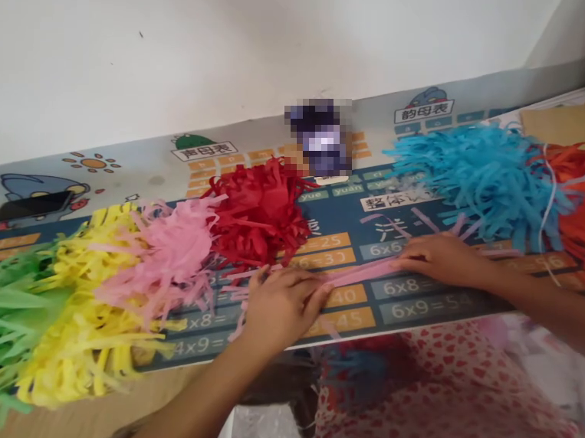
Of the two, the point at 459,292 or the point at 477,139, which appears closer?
the point at 459,292

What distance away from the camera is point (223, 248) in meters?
0.428

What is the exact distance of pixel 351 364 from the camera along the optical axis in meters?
0.414

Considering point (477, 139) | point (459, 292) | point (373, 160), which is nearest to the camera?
point (459, 292)

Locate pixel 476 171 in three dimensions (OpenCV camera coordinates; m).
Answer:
(0.294, -0.100, 0.334)

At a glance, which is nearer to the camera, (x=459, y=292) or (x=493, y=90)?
(x=459, y=292)

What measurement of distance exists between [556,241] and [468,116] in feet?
1.277

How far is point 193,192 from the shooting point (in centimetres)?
57.2

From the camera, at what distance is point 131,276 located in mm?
425

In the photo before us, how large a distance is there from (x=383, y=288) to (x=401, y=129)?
0.452 m

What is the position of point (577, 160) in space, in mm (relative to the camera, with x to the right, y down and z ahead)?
(438, -119, 291)

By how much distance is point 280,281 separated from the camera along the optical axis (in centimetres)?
32.8

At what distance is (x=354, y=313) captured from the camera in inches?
12.95

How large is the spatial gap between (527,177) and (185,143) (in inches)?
24.99

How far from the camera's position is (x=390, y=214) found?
0.394 metres

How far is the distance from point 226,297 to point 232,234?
0.124 meters

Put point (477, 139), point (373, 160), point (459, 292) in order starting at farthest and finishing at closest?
point (373, 160) → point (477, 139) → point (459, 292)

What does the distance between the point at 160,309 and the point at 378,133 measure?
0.586m

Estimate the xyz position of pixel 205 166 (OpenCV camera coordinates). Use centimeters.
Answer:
(-19.7, -16.4, 61.3)

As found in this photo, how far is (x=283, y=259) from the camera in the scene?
1.338 feet

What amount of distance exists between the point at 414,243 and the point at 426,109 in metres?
0.398

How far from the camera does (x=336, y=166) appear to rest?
0.451 m
